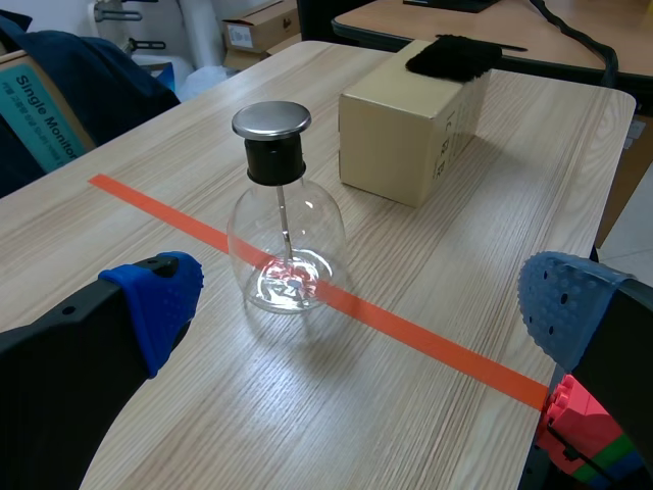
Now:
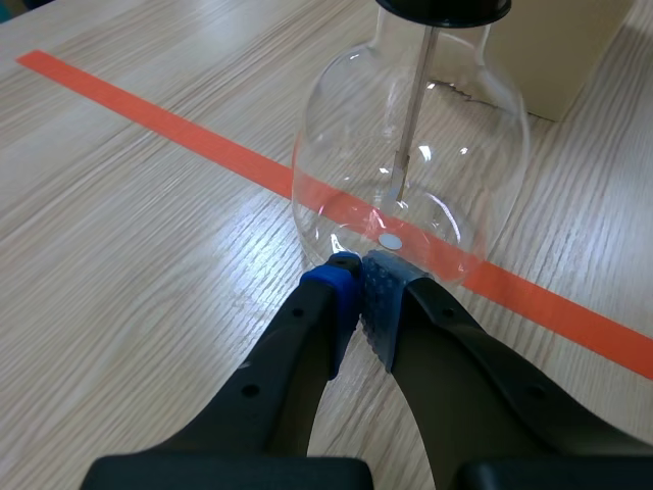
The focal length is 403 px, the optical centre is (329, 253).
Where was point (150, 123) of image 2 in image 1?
[165, 217]
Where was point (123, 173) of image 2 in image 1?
[147, 248]
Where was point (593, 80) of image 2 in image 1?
[449, 179]
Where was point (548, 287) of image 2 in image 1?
[381, 306]
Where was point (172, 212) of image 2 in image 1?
hidden
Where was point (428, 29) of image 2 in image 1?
[266, 187]
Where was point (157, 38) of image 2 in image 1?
[174, 162]
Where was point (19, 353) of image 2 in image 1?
hidden
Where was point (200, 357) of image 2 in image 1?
[180, 345]
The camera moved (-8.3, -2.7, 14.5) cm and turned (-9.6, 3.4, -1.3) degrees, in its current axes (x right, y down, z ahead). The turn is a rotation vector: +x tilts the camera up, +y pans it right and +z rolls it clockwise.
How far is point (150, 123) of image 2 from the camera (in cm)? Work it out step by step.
In image 1: (165, 217)
Lens distortion: small
With the camera's turn undone = (165, 217) rotated by (9.6, -3.4, 1.3) degrees = (132, 141)
Shift in x = 132 - 150 = -18 px
Pixels from centre = 132 - 329 = -197 px
Depth = (focal length × move right - pixels from centre × move ahead) / shift = (403 × (-8.3) - (-197) × 14.5) / (-18) = (-3344.9 - (-2856.5)) / (-18) = -488.4 / (-18) = 27.1 cm
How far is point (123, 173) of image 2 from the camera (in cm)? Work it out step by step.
In image 1: (147, 248)
Lens distortion: small
With the camera's turn undone = (147, 248) rotated by (9.6, -3.4, 1.3) degrees = (115, 174)
Shift in x = 115 - 123 = -8 px, too small to triangulate
Depth ≈ 23.2 cm
